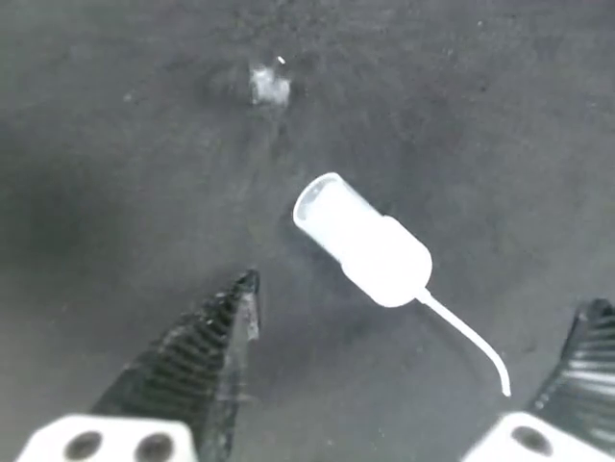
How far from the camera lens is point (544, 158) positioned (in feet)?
0.47

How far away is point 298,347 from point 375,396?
0.188ft

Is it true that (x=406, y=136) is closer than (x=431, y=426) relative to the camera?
Yes

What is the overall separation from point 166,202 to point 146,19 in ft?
0.15

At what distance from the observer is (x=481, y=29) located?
0.11 metres

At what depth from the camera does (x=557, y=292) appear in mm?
188

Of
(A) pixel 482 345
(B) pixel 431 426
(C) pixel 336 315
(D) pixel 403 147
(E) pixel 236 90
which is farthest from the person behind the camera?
(B) pixel 431 426

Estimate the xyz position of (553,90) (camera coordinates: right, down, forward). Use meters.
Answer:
(0.074, -0.040, 0.129)

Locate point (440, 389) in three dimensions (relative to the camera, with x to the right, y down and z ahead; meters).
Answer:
(0.067, 0.079, 0.211)

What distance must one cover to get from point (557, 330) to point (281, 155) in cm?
16.8

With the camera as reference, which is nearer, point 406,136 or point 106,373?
point 406,136

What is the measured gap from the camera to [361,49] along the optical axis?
0.11 meters

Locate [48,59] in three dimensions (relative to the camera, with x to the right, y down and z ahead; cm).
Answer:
(-5.4, -3.5, 9.3)

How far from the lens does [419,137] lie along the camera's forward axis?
0.13m

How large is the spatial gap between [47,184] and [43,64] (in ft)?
0.09

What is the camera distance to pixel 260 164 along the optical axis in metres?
0.12

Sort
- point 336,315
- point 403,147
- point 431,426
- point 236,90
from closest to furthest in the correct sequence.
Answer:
point 236,90
point 403,147
point 336,315
point 431,426

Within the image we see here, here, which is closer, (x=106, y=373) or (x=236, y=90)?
(x=236, y=90)

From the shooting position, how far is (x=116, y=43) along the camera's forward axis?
0.10 meters

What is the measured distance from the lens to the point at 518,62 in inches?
4.77

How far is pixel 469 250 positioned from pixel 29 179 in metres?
0.14

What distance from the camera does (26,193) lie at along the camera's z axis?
10.8 centimetres

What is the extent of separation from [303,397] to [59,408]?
93 mm
